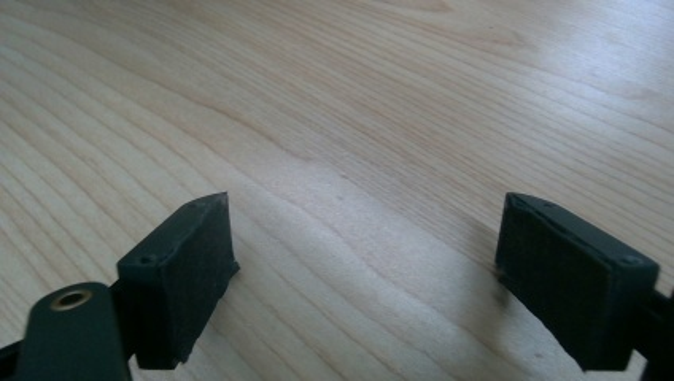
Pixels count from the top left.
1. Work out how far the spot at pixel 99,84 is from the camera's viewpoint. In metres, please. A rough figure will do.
around 0.14 metres
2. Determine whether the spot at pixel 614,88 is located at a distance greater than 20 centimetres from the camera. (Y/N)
N
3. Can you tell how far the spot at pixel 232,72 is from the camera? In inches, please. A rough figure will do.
around 5 inches
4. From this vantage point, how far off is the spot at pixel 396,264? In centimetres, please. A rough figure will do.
around 10 centimetres
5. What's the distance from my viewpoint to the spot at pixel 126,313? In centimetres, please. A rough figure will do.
around 6 centimetres
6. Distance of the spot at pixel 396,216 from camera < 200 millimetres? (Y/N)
Y
